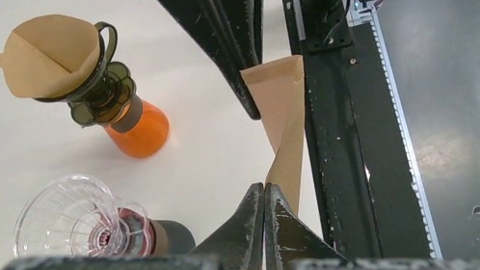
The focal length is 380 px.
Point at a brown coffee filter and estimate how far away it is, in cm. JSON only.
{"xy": [50, 54], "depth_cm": 44.4}
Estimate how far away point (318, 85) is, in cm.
58.4
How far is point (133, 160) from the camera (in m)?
0.601
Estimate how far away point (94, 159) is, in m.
0.616
